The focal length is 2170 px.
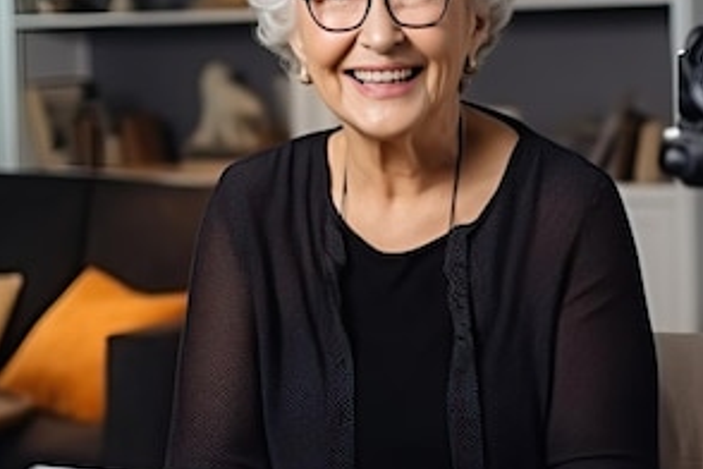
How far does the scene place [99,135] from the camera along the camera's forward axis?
5185mm

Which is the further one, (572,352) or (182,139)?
(182,139)

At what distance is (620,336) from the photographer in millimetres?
1725

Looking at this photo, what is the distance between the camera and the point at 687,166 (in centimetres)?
135

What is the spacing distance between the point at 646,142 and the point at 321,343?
8.32ft

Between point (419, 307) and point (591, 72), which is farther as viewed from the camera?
point (591, 72)

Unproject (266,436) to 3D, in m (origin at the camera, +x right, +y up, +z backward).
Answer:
(-0.07, -0.17, -1.83)

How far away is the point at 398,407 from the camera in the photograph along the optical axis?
70.9 inches

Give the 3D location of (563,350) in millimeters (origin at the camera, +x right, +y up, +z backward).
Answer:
(169, -93, -1734)

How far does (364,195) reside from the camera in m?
1.86

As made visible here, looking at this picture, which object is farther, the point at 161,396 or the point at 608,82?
the point at 608,82

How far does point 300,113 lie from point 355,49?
310 cm

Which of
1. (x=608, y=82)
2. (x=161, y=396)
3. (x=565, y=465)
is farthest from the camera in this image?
(x=608, y=82)

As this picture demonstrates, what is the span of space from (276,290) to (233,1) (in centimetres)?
314

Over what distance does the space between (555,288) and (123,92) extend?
12.3 ft

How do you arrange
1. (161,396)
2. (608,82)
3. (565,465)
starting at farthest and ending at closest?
(608,82) > (161,396) > (565,465)

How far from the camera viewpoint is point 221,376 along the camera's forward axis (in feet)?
5.95

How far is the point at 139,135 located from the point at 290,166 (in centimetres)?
334

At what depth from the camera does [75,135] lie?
518cm

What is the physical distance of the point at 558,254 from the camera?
1.76 m

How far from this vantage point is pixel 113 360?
358 centimetres

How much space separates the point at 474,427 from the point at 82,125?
3.53 meters

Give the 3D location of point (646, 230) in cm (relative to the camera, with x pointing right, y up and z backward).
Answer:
(57, 1, -422)
